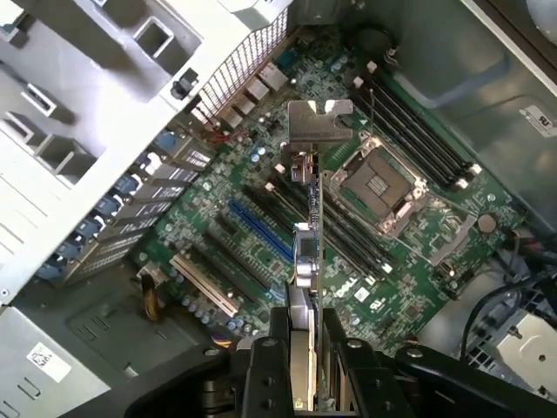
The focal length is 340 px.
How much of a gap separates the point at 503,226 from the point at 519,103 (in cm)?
15.7

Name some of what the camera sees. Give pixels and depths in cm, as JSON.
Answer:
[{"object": "gpu", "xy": [306, 253], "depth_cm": 14.9}]

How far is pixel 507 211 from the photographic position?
0.357 m

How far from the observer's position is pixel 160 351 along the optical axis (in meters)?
0.284

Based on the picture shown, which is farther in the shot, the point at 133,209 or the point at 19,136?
the point at 19,136

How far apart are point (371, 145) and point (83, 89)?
0.306 metres

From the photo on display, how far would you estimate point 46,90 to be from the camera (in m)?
0.357

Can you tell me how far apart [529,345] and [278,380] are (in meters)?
0.293

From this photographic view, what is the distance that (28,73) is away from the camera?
0.356 m

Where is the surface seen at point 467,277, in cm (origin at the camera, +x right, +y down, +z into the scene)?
(19.6, 6.6, 35.1)

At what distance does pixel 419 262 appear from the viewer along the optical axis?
0.359 meters

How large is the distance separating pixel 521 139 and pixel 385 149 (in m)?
0.116

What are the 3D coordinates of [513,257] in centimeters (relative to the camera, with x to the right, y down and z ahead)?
(23.4, 4.4, 33.8)

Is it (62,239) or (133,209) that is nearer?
(62,239)

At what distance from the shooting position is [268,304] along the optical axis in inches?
14.18

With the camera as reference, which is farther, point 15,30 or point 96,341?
point 15,30

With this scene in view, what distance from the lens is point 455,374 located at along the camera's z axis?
0.089m

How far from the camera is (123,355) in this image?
0.248 meters
